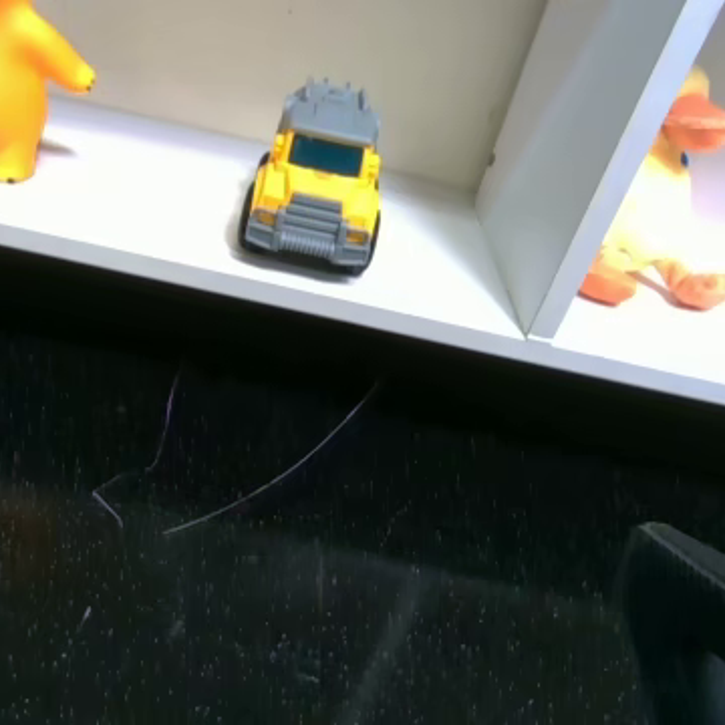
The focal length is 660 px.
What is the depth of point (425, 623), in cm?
26.7
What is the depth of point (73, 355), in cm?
37.0
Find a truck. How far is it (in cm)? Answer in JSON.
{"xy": [311, 210], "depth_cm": 27.0}
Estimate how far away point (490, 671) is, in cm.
25.4
